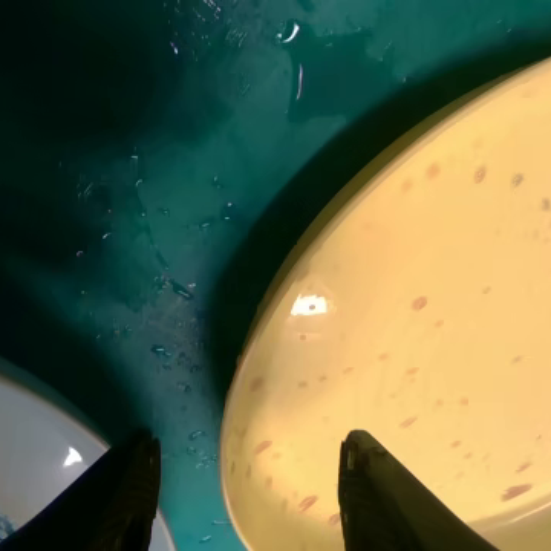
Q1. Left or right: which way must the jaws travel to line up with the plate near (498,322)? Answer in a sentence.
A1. That's right.

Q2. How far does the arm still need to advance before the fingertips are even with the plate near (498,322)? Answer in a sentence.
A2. I'd say 0.045 m.

